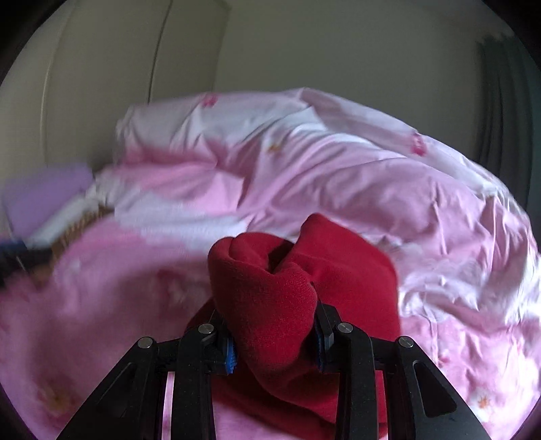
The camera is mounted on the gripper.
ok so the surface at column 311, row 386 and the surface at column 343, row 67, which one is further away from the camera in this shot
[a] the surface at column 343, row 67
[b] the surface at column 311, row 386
a
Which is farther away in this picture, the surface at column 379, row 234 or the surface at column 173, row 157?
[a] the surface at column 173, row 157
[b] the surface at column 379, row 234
a
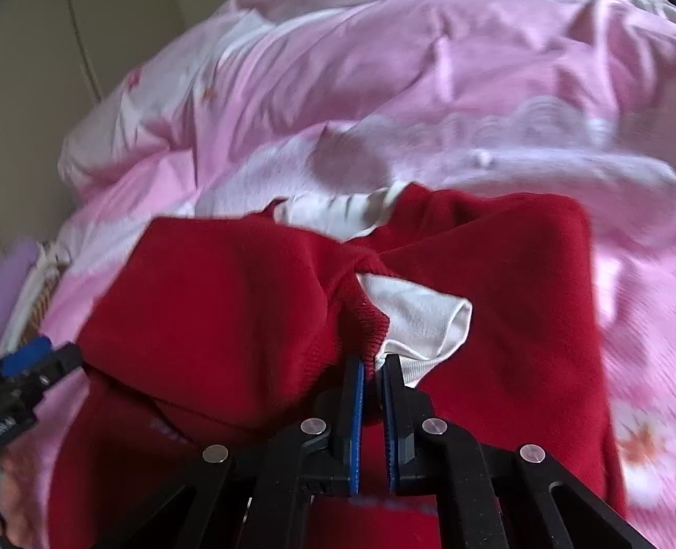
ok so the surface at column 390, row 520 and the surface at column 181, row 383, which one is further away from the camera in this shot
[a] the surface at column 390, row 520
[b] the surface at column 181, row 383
b
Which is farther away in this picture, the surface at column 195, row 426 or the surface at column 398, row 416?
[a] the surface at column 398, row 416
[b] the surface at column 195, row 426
b
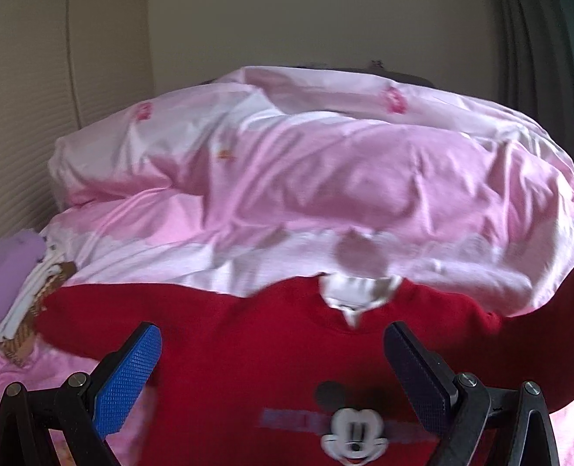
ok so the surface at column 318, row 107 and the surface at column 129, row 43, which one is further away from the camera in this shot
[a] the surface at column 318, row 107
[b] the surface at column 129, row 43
b
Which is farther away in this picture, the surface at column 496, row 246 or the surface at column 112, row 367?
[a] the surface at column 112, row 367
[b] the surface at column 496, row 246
b
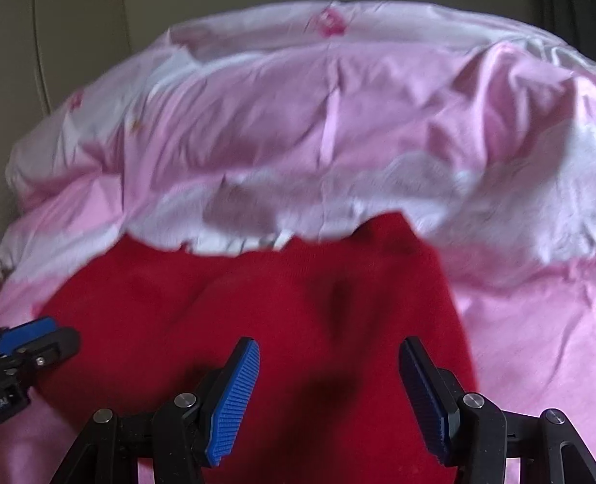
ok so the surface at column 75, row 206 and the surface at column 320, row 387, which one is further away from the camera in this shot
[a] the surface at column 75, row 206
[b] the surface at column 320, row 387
a
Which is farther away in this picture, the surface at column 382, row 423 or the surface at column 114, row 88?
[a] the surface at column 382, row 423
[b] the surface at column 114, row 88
b
